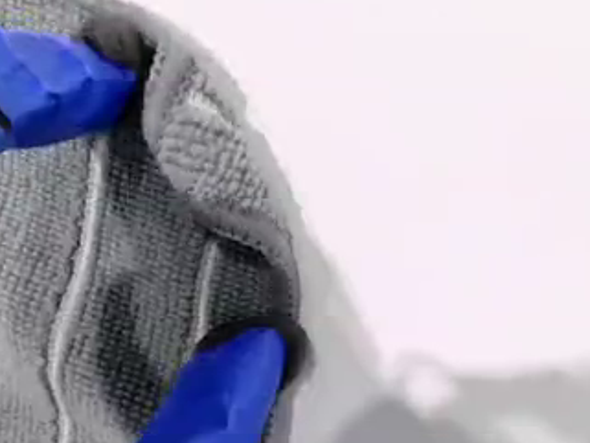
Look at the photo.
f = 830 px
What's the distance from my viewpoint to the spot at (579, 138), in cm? 10.5 cm
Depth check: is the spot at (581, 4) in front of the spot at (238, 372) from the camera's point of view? Yes
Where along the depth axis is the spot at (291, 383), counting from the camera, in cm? 13.6 cm
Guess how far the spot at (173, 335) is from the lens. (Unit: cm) 15.3 cm
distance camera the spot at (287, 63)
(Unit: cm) 12.3 cm
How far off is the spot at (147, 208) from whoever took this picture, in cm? 15.0 cm
